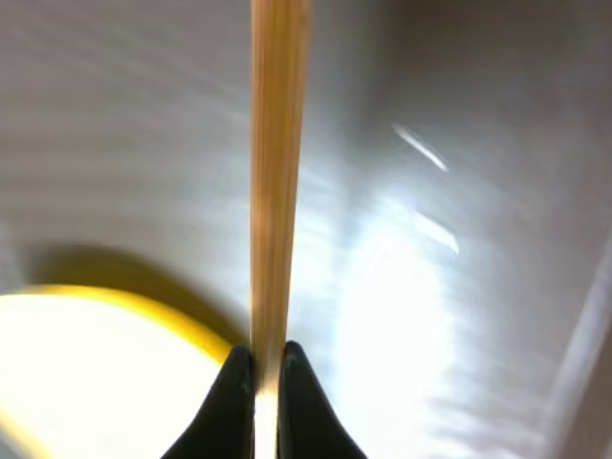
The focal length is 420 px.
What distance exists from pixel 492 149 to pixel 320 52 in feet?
0.176

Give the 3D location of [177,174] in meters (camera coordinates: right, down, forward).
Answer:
(-0.047, -0.020, 0.146)

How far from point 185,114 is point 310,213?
5.3cm

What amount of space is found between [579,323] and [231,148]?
122mm

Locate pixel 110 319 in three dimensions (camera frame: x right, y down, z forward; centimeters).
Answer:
(-8.8, 4.0, 17.8)

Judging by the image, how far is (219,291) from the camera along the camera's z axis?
0.169 metres

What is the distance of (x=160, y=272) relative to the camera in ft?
0.566

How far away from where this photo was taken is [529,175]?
11.8 cm

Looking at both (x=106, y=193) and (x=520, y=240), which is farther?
(x=106, y=193)

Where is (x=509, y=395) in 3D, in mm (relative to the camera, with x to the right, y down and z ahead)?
(73, 60, 157)

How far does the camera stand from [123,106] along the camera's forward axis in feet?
0.451

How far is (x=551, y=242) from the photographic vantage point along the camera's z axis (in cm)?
12.6

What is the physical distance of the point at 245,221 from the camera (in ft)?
0.487

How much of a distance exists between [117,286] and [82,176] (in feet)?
0.179

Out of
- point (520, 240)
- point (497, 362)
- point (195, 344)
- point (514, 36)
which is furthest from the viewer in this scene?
point (195, 344)

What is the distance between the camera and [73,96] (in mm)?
140

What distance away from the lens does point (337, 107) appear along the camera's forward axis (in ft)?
0.398

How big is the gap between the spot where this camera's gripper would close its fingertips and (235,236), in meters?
0.069

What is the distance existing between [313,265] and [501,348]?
0.070 metres

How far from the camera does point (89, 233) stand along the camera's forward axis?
0.172 metres

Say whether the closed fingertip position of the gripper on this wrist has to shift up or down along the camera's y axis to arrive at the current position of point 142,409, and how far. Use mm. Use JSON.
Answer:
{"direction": "down", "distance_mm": 58}

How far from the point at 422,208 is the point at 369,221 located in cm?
1.7

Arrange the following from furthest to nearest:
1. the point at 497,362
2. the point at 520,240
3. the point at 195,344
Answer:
1. the point at 195,344
2. the point at 497,362
3. the point at 520,240

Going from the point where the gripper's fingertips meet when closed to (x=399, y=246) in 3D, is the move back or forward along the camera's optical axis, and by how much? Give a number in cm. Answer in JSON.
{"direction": "forward", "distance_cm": 4.4}

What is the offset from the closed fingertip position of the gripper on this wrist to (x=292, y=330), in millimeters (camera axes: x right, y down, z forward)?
(5, 7, 74)

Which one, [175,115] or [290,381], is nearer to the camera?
[290,381]

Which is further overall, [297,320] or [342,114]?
[297,320]
